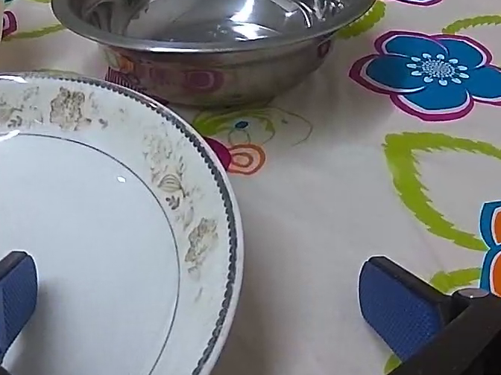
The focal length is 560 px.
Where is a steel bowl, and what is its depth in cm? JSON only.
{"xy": [194, 16], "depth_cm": 27.6}
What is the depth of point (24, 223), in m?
0.184
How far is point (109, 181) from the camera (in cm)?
18.7
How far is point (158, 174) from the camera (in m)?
0.177
